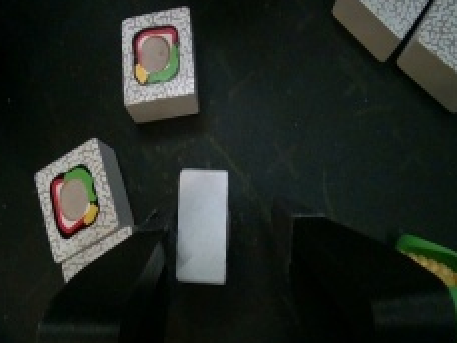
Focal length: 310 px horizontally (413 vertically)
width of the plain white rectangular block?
About 21 mm
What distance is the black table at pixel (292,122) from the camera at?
About 172 mm
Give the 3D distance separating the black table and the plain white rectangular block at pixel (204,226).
About 73 mm
